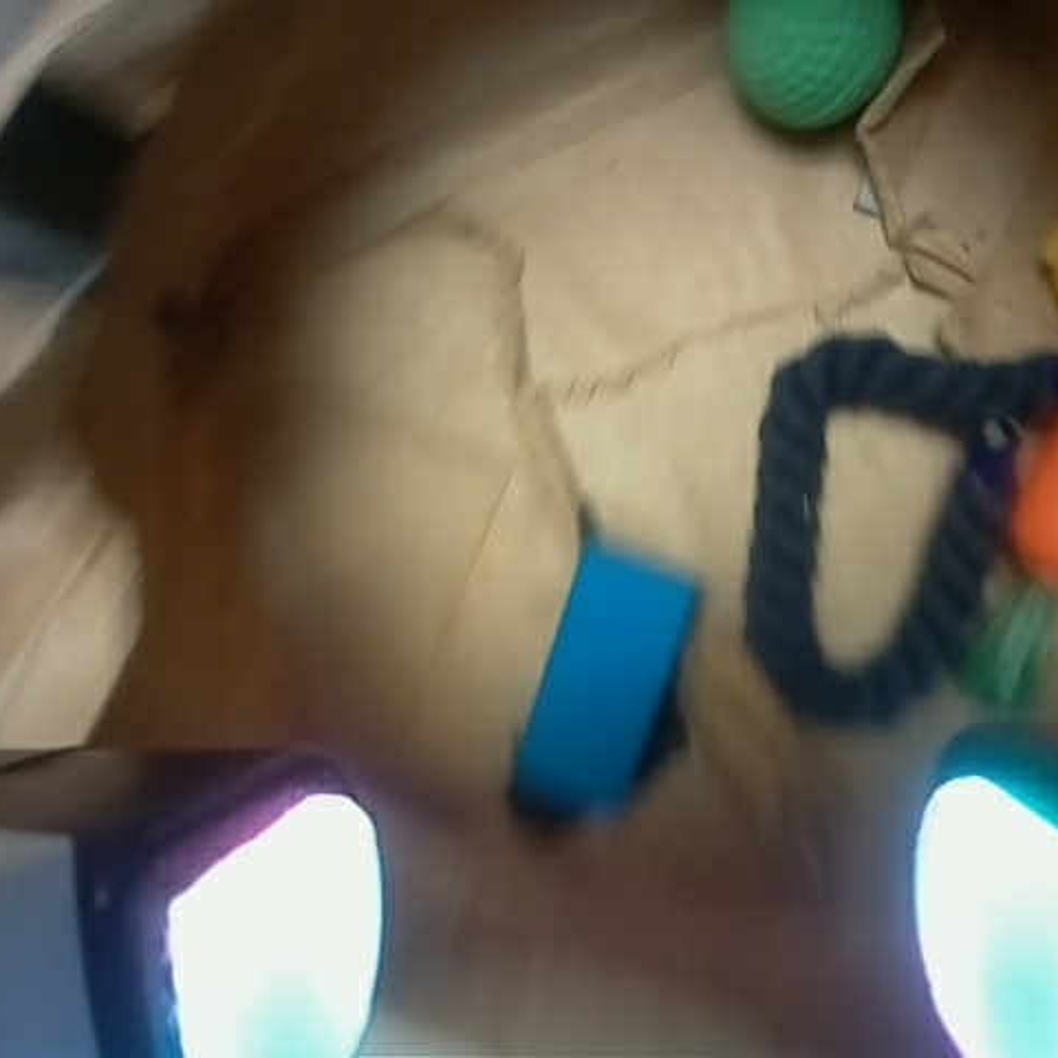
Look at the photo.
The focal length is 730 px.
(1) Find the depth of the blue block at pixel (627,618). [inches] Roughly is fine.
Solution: 7 inches
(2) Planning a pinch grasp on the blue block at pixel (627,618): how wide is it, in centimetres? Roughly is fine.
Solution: 3 centimetres
